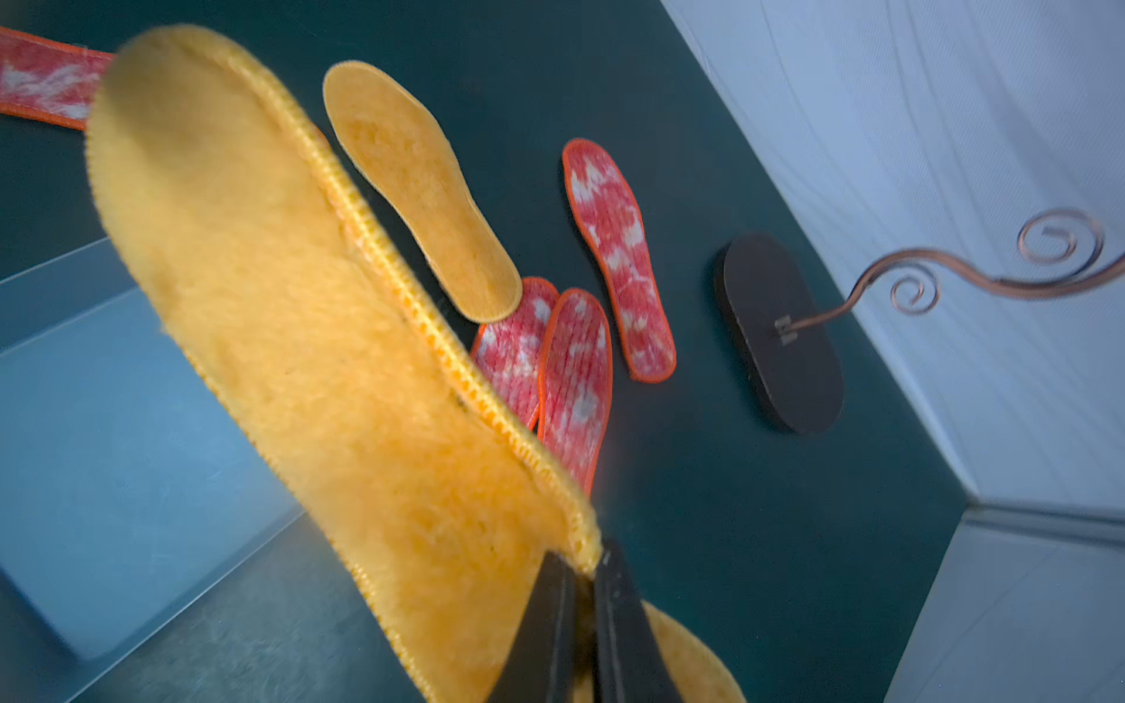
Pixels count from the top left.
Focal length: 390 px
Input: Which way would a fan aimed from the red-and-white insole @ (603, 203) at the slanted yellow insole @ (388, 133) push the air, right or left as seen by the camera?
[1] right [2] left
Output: 2
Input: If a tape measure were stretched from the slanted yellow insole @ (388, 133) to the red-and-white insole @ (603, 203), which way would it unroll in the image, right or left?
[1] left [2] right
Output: 2
